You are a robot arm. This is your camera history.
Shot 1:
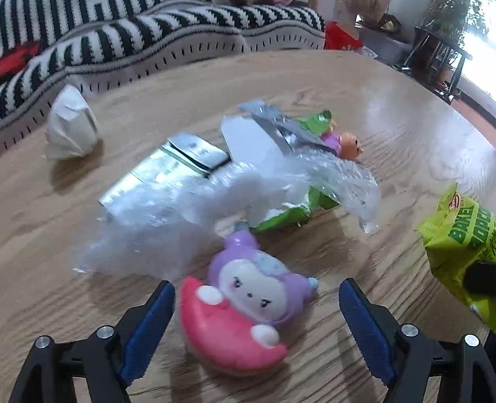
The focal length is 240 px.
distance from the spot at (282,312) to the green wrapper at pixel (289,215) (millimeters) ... 51
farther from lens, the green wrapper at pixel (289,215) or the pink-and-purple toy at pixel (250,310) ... green wrapper
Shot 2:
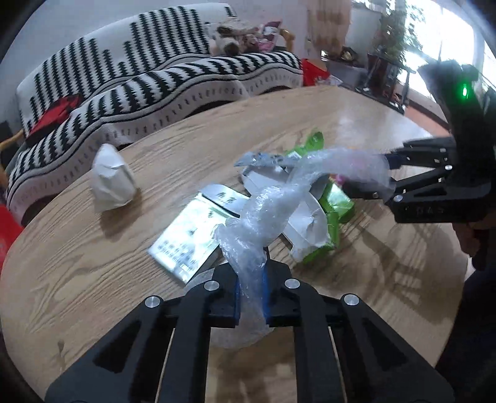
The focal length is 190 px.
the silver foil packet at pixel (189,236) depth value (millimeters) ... 162
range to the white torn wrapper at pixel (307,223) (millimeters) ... 122
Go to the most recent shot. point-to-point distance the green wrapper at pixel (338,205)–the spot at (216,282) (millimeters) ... 113
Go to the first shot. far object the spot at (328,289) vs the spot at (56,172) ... spot at (56,172)
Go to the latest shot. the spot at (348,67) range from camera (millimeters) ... 1753
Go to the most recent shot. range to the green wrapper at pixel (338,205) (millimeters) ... 143
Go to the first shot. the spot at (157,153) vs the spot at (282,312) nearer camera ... spot at (282,312)
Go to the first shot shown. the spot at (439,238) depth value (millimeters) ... 92
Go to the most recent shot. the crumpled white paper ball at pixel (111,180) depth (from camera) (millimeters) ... 165
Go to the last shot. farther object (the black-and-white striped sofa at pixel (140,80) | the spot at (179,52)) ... spot at (179,52)
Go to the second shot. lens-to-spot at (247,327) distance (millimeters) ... 97
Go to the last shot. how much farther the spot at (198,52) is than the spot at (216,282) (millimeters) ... 823
